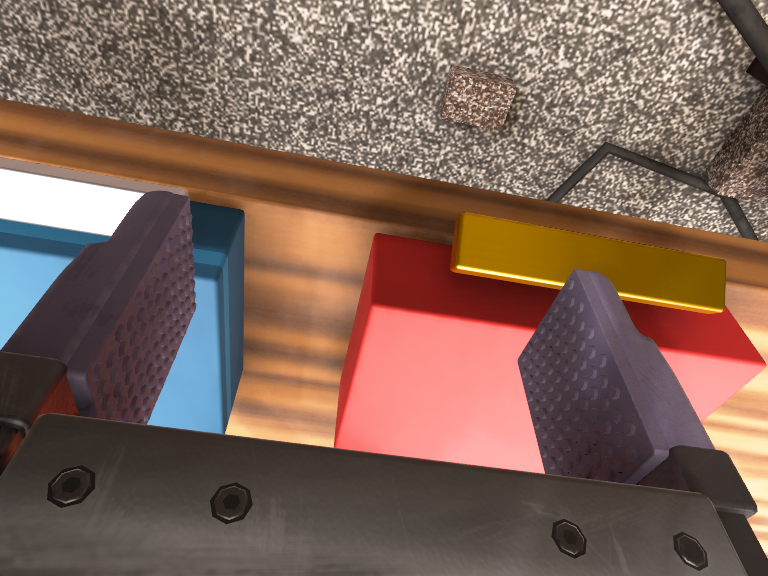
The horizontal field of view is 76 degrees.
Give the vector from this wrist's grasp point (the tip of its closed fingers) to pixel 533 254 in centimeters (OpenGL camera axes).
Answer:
(6.3, 1.4, -6.7)

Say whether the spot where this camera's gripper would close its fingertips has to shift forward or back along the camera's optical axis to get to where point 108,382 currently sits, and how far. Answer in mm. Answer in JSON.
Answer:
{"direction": "back", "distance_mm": 50}

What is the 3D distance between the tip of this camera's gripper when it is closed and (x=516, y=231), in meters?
0.091

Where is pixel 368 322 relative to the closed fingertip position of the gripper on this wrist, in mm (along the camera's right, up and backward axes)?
(-4, -14, -71)

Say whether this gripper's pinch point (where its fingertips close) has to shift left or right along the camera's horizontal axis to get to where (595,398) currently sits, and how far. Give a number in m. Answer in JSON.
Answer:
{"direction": "right", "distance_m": 0.048}

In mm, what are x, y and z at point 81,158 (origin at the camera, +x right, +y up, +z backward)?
(-135, 58, -218)

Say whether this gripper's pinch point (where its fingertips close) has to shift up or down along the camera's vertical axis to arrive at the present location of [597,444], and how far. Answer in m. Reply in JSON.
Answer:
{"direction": "down", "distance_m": 0.033}

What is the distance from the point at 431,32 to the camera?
3.114 feet

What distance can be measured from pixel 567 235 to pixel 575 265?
13 mm

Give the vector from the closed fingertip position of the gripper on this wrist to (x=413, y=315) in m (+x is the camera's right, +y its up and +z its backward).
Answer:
(0.014, -0.011, -0.067)

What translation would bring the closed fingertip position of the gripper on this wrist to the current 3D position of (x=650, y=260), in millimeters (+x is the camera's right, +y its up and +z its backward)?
(114, 12, -75)

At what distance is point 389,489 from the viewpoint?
0.208 ft

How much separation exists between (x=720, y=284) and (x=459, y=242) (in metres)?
0.116

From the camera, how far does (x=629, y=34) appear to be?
3.105ft

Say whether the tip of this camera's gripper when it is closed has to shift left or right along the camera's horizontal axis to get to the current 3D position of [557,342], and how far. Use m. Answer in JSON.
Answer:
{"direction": "right", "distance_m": 0.047}

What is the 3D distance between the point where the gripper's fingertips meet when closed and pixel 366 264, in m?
0.115

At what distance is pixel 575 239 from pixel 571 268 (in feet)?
0.041

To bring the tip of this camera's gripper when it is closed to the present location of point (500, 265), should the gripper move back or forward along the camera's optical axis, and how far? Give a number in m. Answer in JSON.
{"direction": "forward", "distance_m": 0.065}

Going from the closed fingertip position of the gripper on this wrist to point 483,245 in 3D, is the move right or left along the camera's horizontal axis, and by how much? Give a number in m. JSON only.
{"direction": "right", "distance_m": 0.042}

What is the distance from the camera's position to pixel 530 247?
0.199 metres
